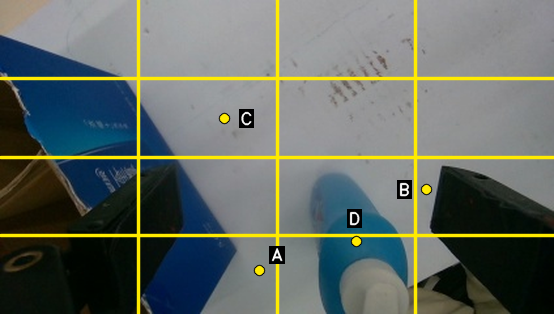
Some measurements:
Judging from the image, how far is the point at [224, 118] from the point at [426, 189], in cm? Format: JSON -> {"answer_cm": 24.0}
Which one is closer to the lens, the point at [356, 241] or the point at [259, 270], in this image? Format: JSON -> {"answer": "point at [356, 241]"}
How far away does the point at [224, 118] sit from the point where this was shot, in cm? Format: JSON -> {"answer_cm": 31.6}
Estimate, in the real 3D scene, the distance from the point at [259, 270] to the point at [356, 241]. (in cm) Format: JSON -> {"answer_cm": 20.9}
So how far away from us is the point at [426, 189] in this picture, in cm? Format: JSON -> {"answer_cm": 31.7}
